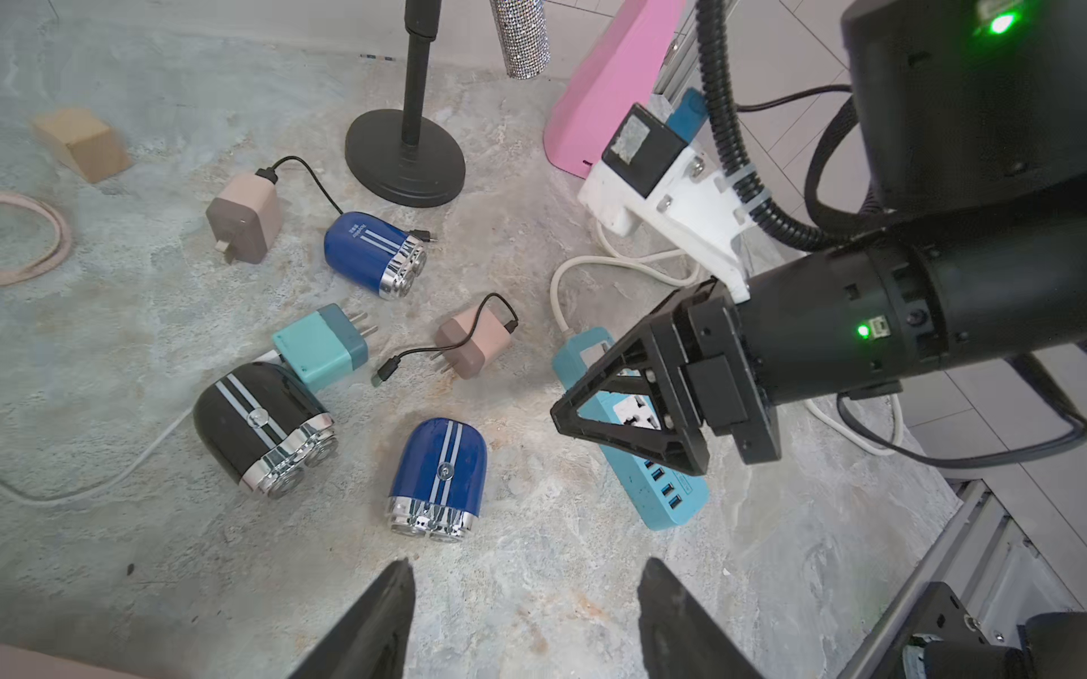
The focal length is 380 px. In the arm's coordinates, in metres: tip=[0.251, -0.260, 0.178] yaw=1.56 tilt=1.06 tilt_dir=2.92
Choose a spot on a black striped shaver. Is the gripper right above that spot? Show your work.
Black striped shaver: pixel (259, 420)
Going straight down, the gripper lands at: (431, 591)
Gap right in the picture: about -0.109 m
Gap up in the picture: about 0.077 m
Picture right, in the arm's axes = (cos(yaw), sin(yaw)) = (cos(1.56), sin(1.56)) = (0.011, 1.000)
Picture up, in the arm's axes = (-sin(yaw), cos(yaw)) = (-1.000, 0.011)
Move = gap right * picture right + gap up * picture up = -0.109 * (0.011, 1.000) + 0.077 * (-1.000, 0.011) = (-0.078, -0.108) m
Target = tip + move = (0.251, -0.260) + (-0.078, -0.108) = (0.173, -0.368) m
Distance to move = sqrt((-0.078)^2 + (-0.108)^2) = 0.133 m
Lined up (within 0.02 m)? 0.133 >= 0.02, so no
